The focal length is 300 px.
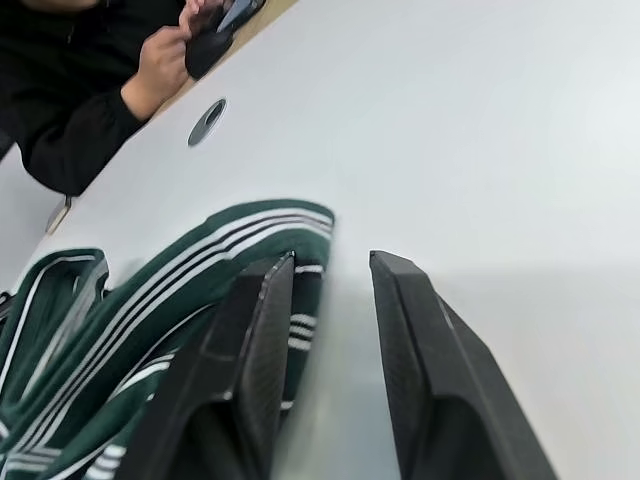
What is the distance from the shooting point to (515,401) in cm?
5.6

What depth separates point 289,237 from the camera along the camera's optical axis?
130 millimetres

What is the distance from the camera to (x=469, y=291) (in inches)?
3.84

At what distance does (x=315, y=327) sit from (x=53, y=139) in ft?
2.368

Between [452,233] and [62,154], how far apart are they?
2.331 feet

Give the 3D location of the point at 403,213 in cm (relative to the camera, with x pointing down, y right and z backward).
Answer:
(-1.6, 3.2, -12.1)

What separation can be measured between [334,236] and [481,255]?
55 mm

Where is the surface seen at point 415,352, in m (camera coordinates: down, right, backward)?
(0.019, 0.018, -0.058)

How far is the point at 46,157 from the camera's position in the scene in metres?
0.559

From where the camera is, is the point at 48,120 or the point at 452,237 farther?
the point at 48,120

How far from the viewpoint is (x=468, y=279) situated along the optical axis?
0.326 ft

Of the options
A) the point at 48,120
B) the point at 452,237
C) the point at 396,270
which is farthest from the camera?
the point at 48,120

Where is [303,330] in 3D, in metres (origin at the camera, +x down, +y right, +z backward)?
(0.027, -0.007, -0.107)

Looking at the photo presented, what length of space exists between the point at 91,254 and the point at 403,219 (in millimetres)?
207

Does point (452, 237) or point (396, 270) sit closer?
point (396, 270)

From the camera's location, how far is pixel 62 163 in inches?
21.96

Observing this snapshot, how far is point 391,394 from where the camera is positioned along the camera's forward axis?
0.073 metres

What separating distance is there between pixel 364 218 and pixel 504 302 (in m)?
0.059

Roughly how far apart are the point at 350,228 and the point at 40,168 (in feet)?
2.353

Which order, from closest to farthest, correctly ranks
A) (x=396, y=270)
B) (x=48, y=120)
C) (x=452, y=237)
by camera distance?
(x=396, y=270), (x=452, y=237), (x=48, y=120)

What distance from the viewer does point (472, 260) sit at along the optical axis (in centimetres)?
10.2

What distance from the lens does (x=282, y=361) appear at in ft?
0.252
